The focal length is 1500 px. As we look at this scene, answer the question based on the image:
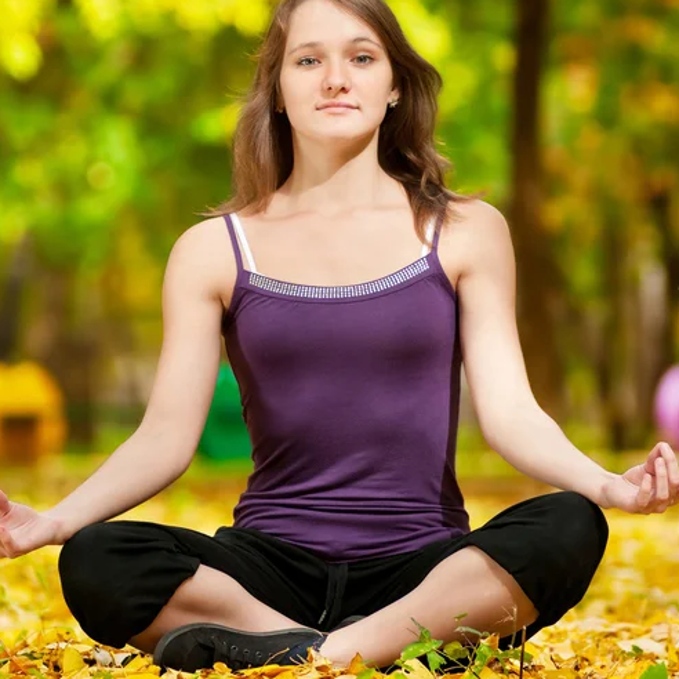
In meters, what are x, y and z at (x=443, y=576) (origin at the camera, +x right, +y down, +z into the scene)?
(0.24, 0.55, 3.48)

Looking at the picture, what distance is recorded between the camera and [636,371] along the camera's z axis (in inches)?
1012

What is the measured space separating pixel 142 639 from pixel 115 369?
4495cm

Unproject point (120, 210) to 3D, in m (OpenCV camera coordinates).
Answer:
(-2.54, -1.50, 17.39)

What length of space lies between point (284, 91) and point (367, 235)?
45 cm

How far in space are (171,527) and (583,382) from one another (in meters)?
30.3

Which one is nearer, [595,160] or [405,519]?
[405,519]

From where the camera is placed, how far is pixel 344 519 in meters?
3.79

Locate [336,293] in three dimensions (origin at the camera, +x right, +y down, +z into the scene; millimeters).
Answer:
(-9, -120, 3882)

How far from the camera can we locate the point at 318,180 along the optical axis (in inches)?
164

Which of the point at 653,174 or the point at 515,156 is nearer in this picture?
the point at 515,156

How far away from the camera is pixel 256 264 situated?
4.01 metres

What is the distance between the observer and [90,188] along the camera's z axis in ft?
50.9

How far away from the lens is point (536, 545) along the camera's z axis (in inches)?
135

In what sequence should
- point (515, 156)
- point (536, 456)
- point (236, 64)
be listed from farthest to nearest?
point (236, 64) → point (515, 156) → point (536, 456)

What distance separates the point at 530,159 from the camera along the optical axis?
12537 millimetres

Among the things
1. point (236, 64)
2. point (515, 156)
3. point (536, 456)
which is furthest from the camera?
point (236, 64)

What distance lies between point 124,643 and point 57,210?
488 inches

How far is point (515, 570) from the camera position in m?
3.43

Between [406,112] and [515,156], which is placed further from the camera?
[515,156]

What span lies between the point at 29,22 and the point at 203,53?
393 centimetres

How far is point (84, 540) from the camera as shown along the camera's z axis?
3.50m

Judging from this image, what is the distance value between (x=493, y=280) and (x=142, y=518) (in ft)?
19.2
